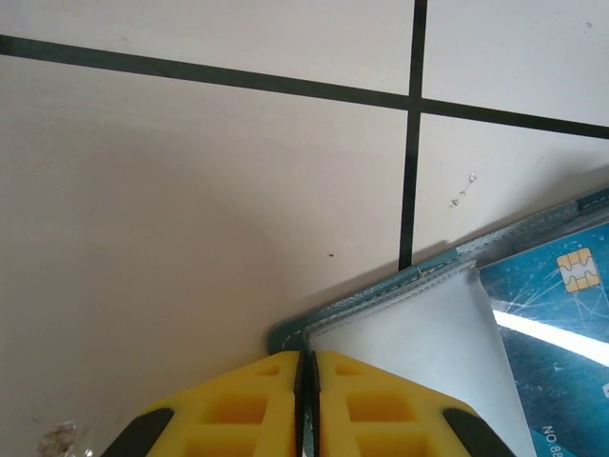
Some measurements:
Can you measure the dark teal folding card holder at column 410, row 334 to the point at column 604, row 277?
54 mm
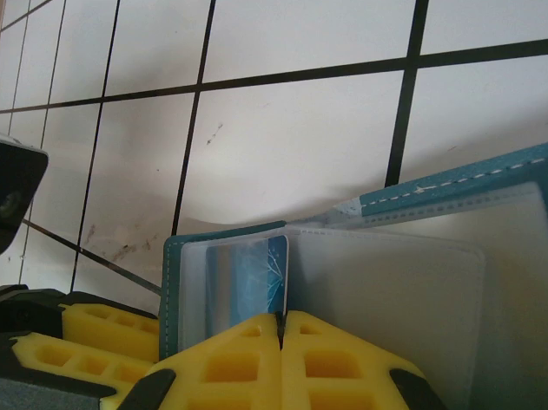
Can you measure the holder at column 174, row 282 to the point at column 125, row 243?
69 mm
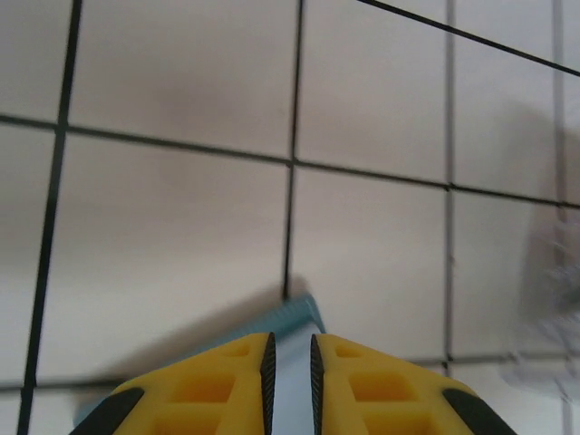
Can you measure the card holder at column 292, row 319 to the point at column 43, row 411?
102 mm
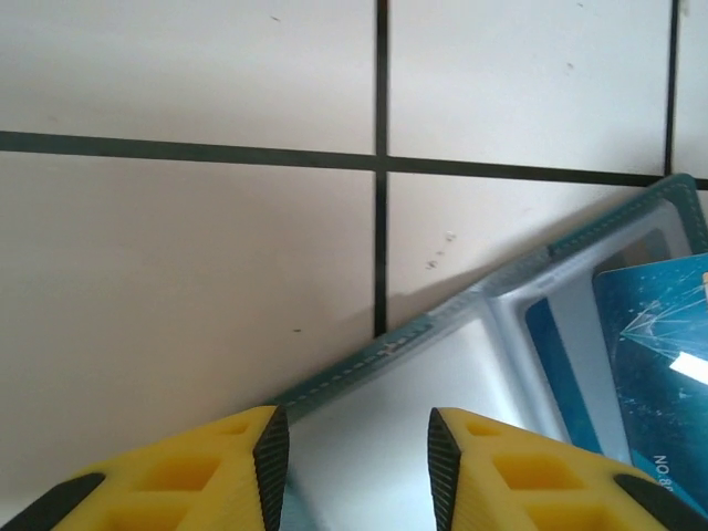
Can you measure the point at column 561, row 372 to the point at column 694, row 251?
69 mm
